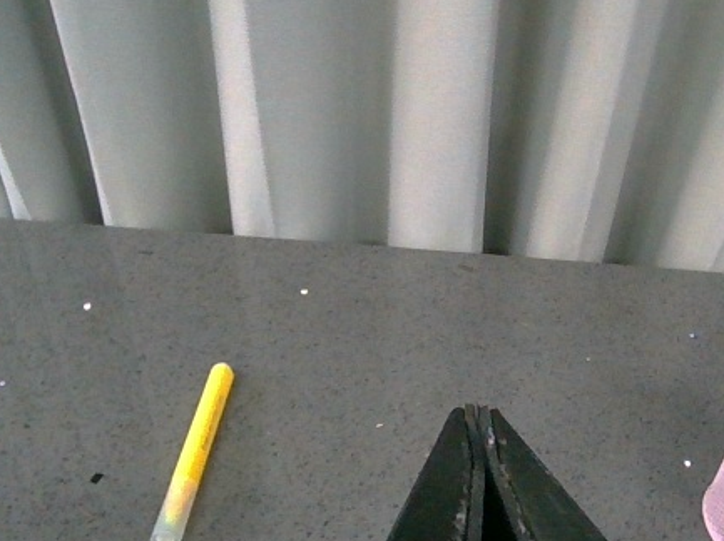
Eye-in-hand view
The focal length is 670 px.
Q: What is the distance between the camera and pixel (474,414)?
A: ~9.4 centimeters
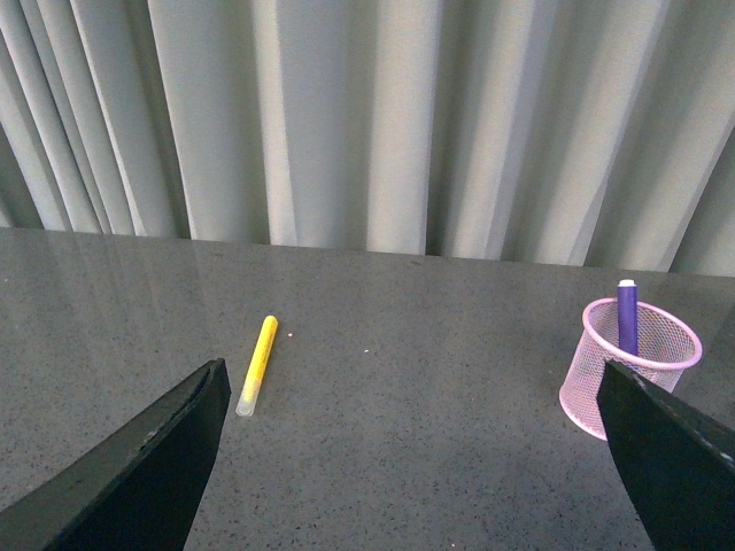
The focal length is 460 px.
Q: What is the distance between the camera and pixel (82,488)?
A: ~6.2 centimeters
